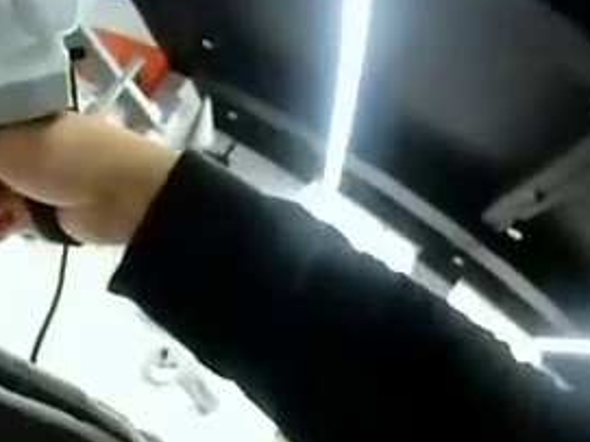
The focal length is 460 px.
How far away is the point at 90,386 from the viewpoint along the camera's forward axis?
418mm

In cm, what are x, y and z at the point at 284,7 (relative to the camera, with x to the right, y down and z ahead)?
(0.0, -164.7, 332.0)

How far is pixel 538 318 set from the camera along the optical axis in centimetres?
527.5

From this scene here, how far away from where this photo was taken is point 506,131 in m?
3.17

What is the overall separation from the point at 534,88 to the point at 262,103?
10.009 feet

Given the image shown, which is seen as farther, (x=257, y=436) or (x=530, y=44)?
(x=530, y=44)

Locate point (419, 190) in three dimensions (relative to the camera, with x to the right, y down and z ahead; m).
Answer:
(1.331, -0.345, 4.802)

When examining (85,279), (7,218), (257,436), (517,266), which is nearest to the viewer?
(7,218)

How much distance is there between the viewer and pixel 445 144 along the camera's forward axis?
12.534ft

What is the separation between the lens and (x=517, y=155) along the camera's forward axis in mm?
3326

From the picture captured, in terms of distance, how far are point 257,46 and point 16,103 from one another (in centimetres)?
407.5

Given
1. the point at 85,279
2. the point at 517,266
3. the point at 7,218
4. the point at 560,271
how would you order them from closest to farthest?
1. the point at 7,218
2. the point at 85,279
3. the point at 560,271
4. the point at 517,266

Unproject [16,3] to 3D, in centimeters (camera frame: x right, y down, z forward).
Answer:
(-11.5, -10.4, 16.3)

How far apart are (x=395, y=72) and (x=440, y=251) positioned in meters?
2.84

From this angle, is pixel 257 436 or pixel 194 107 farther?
pixel 194 107

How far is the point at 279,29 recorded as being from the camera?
3607 millimetres

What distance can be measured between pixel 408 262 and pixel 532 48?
3789mm

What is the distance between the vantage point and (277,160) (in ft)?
20.54

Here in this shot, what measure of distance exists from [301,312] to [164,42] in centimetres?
496.2

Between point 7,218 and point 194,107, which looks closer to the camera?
point 7,218

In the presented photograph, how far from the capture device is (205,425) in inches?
21.83

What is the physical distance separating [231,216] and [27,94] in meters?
0.12

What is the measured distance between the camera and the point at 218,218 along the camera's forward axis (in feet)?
0.67
